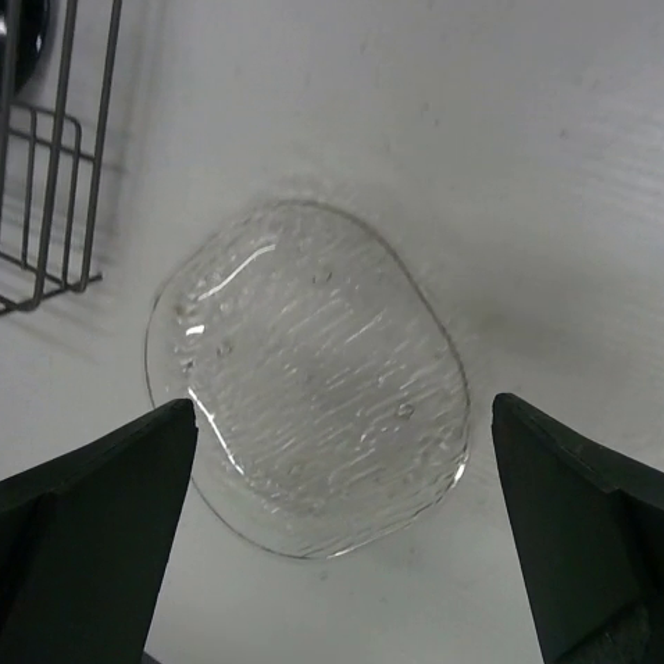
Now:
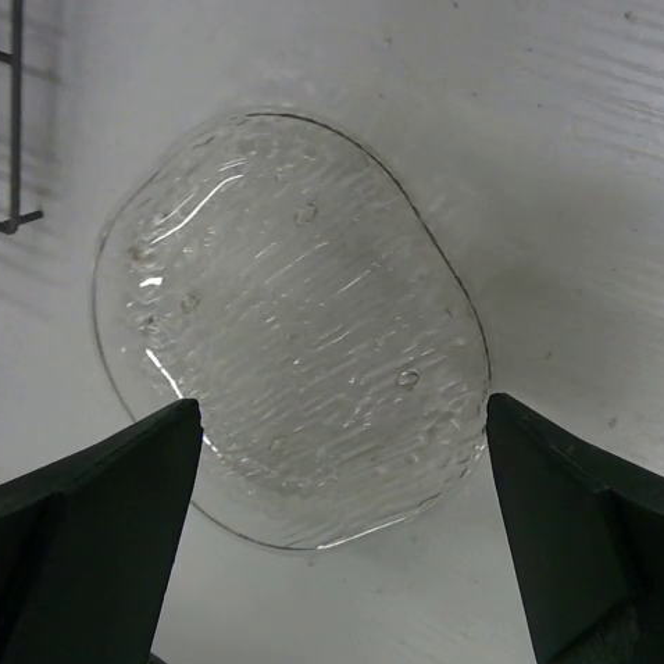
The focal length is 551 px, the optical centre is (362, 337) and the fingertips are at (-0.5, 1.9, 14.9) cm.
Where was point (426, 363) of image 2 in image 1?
[420, 396]
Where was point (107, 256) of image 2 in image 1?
[159, 311]
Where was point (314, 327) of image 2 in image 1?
[328, 369]
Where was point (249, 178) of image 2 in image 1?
[276, 250]
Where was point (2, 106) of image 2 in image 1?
[81, 194]
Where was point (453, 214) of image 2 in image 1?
[438, 278]
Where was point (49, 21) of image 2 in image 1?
[120, 128]
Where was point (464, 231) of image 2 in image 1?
[447, 291]
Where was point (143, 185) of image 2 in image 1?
[192, 255]
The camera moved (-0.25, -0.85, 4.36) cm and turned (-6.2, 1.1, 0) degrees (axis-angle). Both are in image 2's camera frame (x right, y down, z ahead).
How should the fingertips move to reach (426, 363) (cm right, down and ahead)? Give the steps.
Same point in image 1: (420, 396)
Lens distortion: small
With the camera's turn undone = (420, 396) rotated by (6.2, -1.1, 0) degrees = (409, 336)
Parallax in y = 336 − 363 = -27 px
Pixels from centre = 336 − 337 = -1 px
Depth = (focal length × move down − pixels from centre × move ahead) / parallax = (551 × (-0.85) − (-1) × 4.36) / (-27) = (-468.35 − (-4.36)) / (-27) = -463.99 / (-27) = 17.2 cm
Right of the camera = (x − centre x) × depth / focal length = (426 − 362) × 17.2 / 551 = 2.0 cm
Down from the camera = (y − centre y) × depth / focal length = (363 − 337) × 17.2 / 551 = 0.8 cm
Offset = (right, down, depth) − fingertips = (2.0, 0.8, 17.2) − (-0.5, 1.9, 14.9) = (2.5, -1.1, 2.3) cm
Between the fingers? no
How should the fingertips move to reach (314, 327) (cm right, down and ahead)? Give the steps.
Same point in image 1: (328, 369)
Lens distortion: small
With the camera's turn undone = (328, 369) rotated by (6.2, -1.1, 0) degrees = (317, 309)
Parallax in y = 309 − 327 = -18 px
Pixels from centre = 309 − 337 = -28 px
Depth = (focal length × move down − pixels from centre × move ahead) / parallax = (551 × (-0.85) − (-28) × 4.36) / (-18) = (-468.35 − (-122.08)) / (-18) = -346.27 / (-18) = 19.2 cm
Right of the camera = (x − centre x) × depth / focal length = (314 − 362) × 19.2 / 551 = -1.7 cm
Down from the camera = (y − centre y) × depth / focal length = (327 − 337) × 19.2 / 551 = -0.3 cm
Offset = (right, down, depth) − fingertips = (-1.7, -0.3, 19.2) − (-0.5, 1.9, 14.9) = (-1.2, -2.2, 4.3) cm
Between the fingers? no
